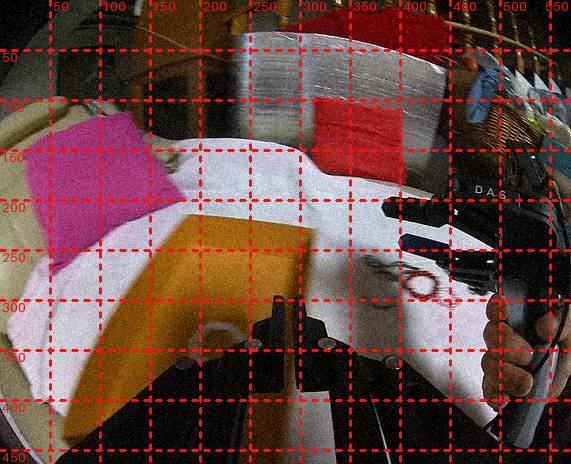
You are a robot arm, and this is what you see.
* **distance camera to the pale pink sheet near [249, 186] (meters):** 0.563
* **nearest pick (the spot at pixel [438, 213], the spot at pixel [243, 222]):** spot at pixel [438, 213]
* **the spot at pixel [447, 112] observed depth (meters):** 0.640
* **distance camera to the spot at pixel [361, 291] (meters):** 0.289
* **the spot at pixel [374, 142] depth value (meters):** 0.766
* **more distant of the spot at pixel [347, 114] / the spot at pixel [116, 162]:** spot at pixel [347, 114]
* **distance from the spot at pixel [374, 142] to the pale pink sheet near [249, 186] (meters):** 0.560
